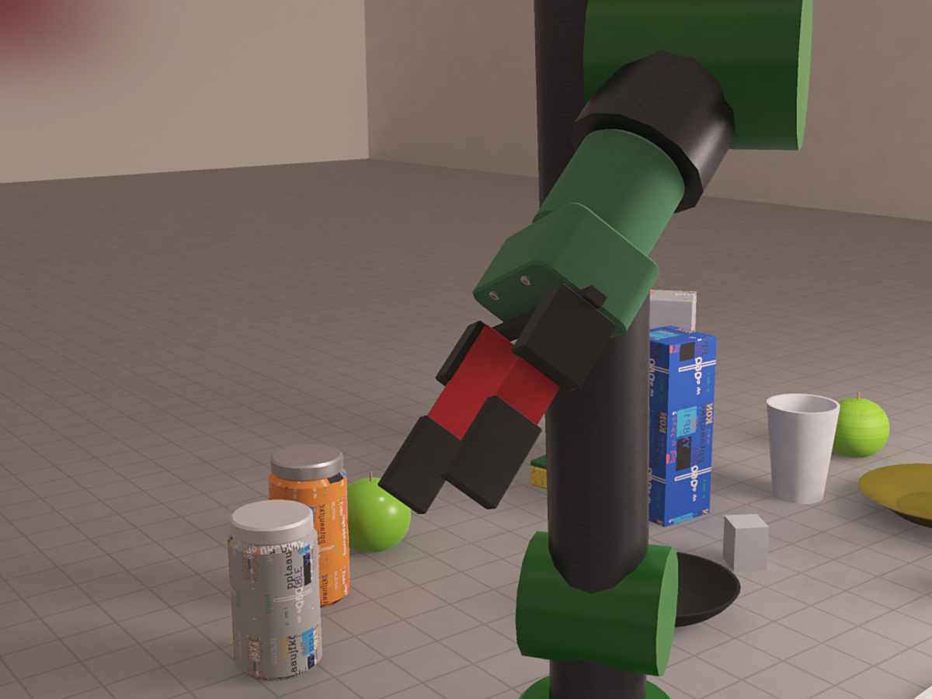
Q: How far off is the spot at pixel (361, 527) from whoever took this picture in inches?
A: 47.0
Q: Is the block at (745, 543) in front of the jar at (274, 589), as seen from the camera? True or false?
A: False
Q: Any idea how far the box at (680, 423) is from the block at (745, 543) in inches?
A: 6.1
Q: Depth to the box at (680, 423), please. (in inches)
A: 50.1
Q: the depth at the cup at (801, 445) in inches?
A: 52.3
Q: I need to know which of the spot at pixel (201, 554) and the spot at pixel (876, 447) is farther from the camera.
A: spot at pixel (876, 447)
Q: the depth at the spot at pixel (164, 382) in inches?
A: 74.1
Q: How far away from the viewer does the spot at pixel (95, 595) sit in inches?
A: 44.8
